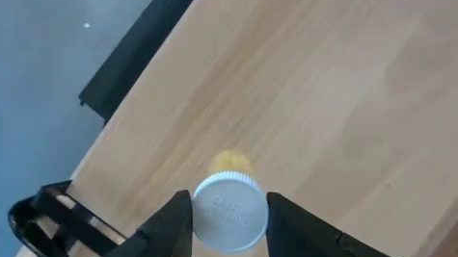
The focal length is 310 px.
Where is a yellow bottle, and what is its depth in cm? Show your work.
Position in the image: (230, 209)
Edges: (192, 201), (266, 201)
Apparent span = 266 - 192 = 74 px
Physical span ~ 2.4 cm
Distance = focal length * physical span / apparent span = 310 * 2.4 / 74 = 10.1 cm
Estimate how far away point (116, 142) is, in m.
0.192
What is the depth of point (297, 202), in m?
0.186
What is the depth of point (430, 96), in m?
0.179
